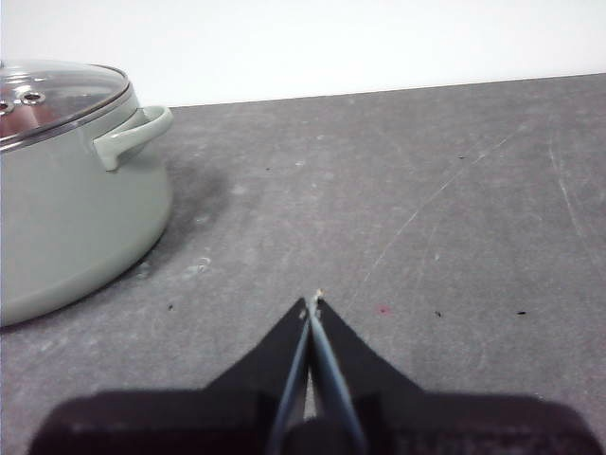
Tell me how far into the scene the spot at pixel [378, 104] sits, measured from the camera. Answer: 67.0 cm
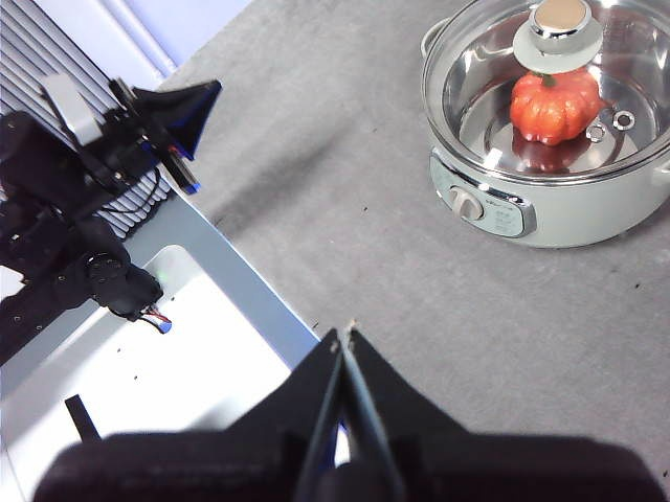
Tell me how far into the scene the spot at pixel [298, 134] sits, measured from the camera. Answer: 68.3 cm
